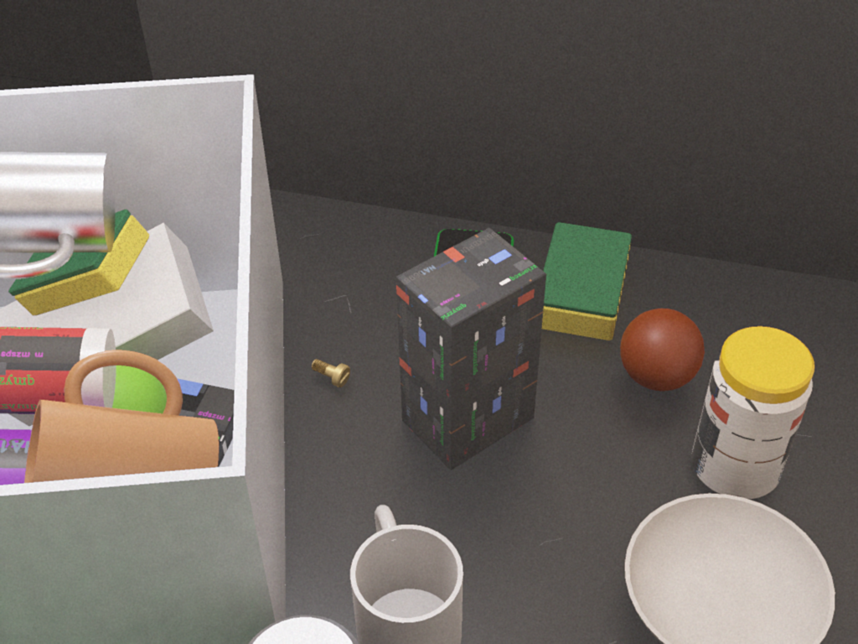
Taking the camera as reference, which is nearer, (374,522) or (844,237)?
(374,522)

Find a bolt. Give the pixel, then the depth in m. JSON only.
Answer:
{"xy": [333, 371], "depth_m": 0.927}

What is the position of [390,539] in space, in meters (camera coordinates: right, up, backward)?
(-0.025, -0.144, -0.748)

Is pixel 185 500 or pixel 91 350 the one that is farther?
pixel 91 350

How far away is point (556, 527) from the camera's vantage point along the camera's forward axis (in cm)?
83.5

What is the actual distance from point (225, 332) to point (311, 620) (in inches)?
14.58

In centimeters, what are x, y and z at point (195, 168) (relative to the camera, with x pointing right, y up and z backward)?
(-18.8, 12.4, -91.3)

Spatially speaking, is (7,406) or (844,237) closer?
(7,406)

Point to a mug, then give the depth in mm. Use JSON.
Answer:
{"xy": [116, 432], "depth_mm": 671}

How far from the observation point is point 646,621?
0.741 meters

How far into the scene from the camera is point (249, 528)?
2.080 feet

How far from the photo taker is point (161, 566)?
2.139 feet

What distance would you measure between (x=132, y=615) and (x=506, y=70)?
76.3 centimetres

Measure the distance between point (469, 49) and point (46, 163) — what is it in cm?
56.9

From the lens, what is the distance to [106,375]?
764 mm

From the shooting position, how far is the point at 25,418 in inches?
35.13

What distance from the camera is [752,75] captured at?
3.837ft

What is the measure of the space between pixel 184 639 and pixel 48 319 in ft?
1.015

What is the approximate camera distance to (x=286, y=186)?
1.444 meters
